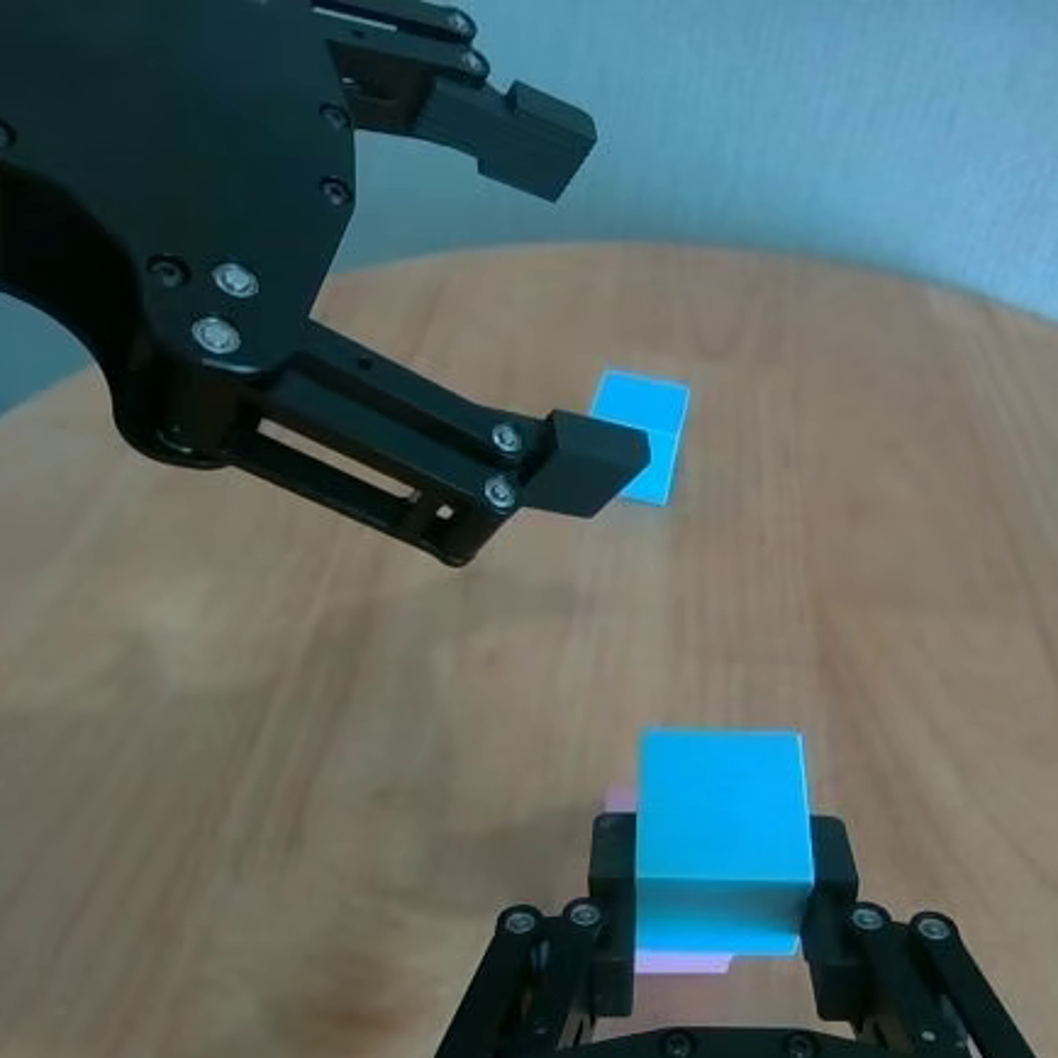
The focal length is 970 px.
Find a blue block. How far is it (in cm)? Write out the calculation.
Position in the image: (725, 842)
Opposite edges: (725, 732), (725, 951)
Size in pixels = 951 − 732 = 219 px
True size ≈ 3.8 cm
Depth = focal length × true size / size in pixels = 970 × 3.8 / 219 = 16.8 cm
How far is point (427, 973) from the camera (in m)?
0.21
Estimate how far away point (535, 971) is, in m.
0.14
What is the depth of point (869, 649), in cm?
29.8
